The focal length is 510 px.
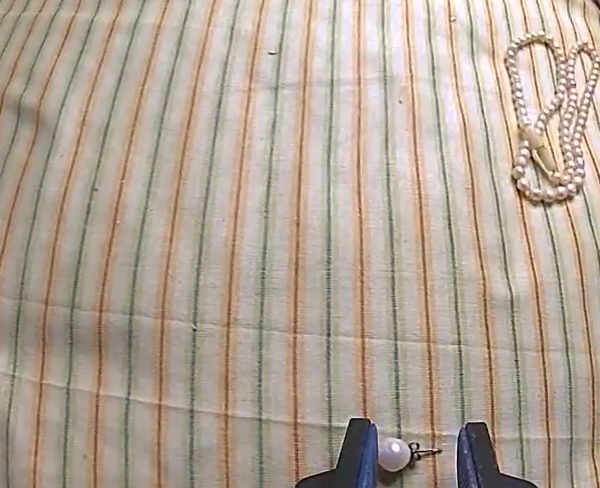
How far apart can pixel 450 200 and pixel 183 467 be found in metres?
0.112

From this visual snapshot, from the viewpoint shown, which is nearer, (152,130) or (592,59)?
(152,130)

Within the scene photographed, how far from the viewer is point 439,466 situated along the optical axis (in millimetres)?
126

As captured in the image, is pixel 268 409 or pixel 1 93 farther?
pixel 1 93

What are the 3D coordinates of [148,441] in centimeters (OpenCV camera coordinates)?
(-4.2, 5.0, 12.3)

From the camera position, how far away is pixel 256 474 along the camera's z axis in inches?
4.83

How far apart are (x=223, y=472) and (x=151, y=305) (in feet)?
0.160

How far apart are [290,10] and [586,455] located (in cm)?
18.9

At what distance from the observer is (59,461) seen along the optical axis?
0.391 feet

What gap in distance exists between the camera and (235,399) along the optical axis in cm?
13.0

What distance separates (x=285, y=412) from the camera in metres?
0.129

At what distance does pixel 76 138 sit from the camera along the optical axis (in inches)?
6.12

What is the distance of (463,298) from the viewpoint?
0.145m

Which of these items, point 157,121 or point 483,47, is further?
point 483,47

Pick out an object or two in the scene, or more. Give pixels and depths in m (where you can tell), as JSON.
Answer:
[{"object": "pearl stud earring", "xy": [397, 453], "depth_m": 0.123}, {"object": "striped cloth", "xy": [79, 247], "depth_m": 0.142}, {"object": "pearl necklace", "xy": [551, 115]}]

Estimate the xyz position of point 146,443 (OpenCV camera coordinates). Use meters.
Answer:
(-0.042, 0.050, 0.123)

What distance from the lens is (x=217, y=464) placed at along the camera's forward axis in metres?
0.123

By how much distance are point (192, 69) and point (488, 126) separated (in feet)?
0.348
